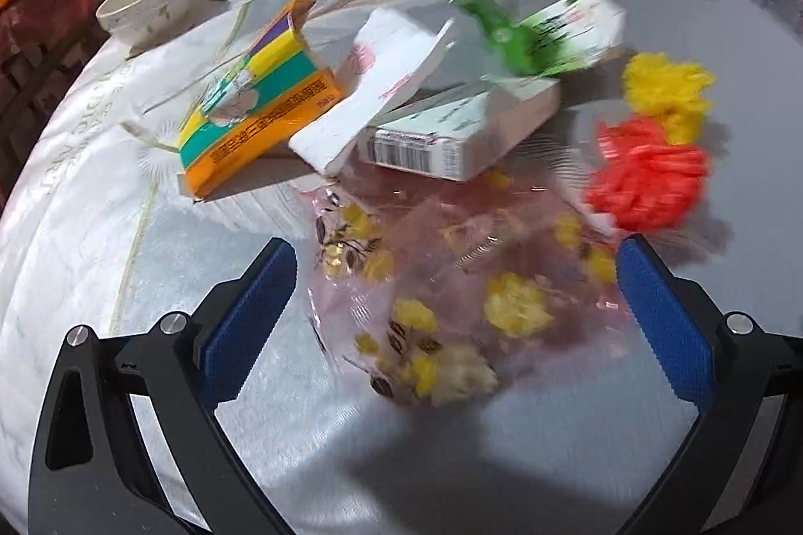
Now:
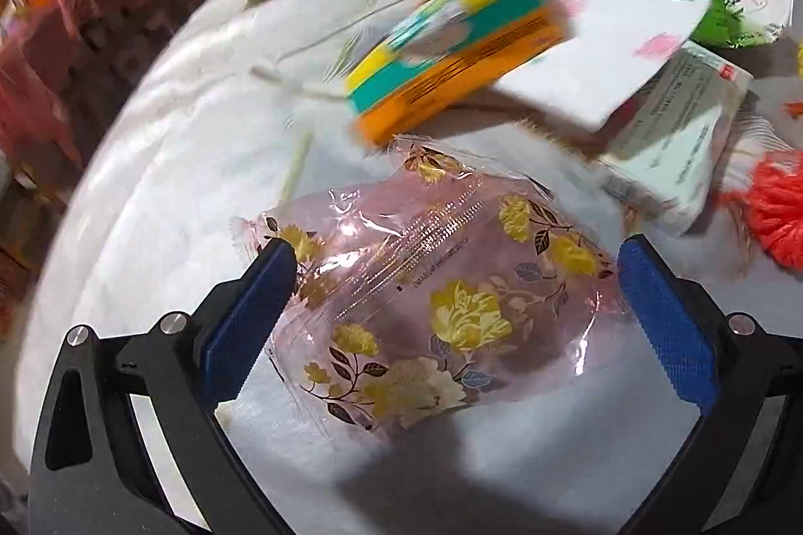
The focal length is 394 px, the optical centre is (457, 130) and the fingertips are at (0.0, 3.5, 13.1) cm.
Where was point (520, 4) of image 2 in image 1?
[298, 70]
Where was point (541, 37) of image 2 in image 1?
[324, 98]
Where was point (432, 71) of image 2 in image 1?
[233, 133]
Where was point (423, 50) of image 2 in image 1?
[225, 114]
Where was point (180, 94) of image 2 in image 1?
[70, 144]
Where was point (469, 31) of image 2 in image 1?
[257, 98]
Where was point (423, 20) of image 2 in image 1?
[224, 88]
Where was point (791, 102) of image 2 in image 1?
[614, 124]
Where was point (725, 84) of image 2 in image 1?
[514, 116]
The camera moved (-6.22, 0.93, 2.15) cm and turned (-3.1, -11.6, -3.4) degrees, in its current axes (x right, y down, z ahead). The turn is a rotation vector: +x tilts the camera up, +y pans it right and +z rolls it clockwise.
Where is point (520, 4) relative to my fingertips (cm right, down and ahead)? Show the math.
Match in image 1: (298, 70)
Lens distortion: too large to triangulate
Depth ~ 15.3 cm
Right of the camera ~ 2.6 cm
Down from the camera ~ -5.1 cm
Offset = (right, down, depth) - fingertips = (2.6, -5.1, 15.3) - (0.0, 3.5, 13.1) = (2.6, -8.6, 2.2) cm
Would closing now pinch that exact spot? no
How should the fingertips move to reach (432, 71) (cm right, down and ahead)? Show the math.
Match in image 1: (233, 133)
Lens distortion: too large to triangulate
Depth ~ 16.8 cm
Right of the camera = (x - centre x) * depth / focal length = (432 - 457) * 16.8 / 394 = -1.1 cm
Down from the camera = (y - centre y) * depth / focal length = (71 - 130) * 16.8 / 394 = -2.5 cm
Offset = (right, down, depth) - fingertips = (-1.1, -2.5, 16.8) - (0.0, 3.5, 13.1) = (-1.1, -6.0, 3.7) cm
Would closing now pinch that exact spot? no
